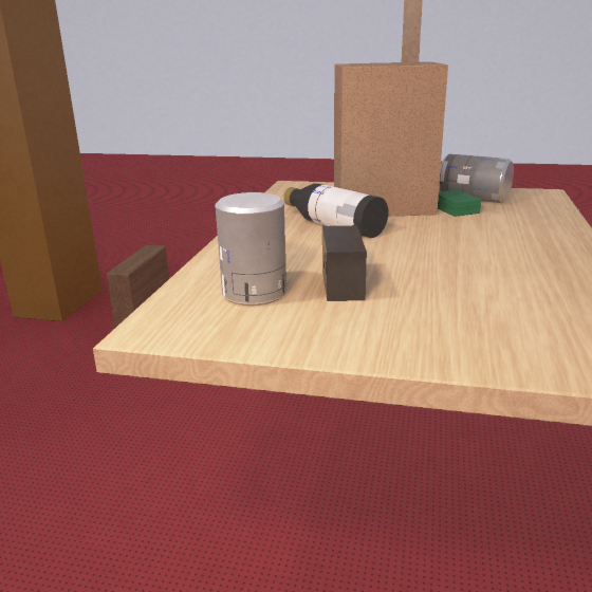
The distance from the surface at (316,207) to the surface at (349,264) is 10.5 inches.
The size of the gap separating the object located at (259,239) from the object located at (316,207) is 7.4 inches.
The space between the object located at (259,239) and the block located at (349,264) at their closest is 1.7 inches.
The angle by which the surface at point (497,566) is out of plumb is 90 degrees.
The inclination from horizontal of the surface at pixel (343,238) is 0 degrees.
